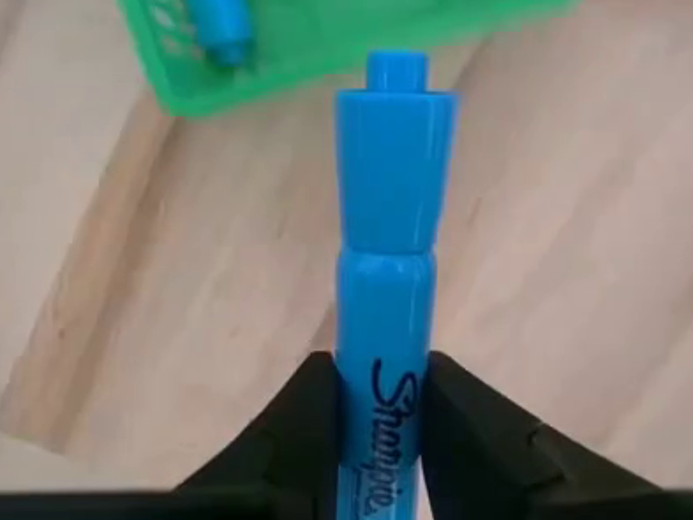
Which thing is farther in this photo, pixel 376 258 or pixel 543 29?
pixel 543 29

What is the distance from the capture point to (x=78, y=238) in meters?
0.198

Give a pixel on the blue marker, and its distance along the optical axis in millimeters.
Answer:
(390, 171), 82 millimeters

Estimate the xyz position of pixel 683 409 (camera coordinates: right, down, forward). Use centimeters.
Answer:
(14.7, 6.6, 25.1)

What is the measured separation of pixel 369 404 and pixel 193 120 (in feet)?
0.451

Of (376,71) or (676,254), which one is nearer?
(376,71)

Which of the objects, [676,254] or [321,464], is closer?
[321,464]

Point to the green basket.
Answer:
(288, 50)

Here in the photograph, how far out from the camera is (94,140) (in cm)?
19.1

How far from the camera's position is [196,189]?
0.200 m

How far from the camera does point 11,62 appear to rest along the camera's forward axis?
7.19 inches

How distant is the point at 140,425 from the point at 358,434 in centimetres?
15.4

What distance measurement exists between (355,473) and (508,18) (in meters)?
0.117

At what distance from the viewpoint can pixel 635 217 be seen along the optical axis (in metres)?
0.226

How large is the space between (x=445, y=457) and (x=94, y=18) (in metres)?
0.175

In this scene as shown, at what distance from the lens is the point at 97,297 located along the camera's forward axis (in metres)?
0.203

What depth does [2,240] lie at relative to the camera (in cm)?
19.4

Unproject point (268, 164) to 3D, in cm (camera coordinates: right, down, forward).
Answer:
(-2.8, -3.3, 20.2)

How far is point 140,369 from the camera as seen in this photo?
211 mm
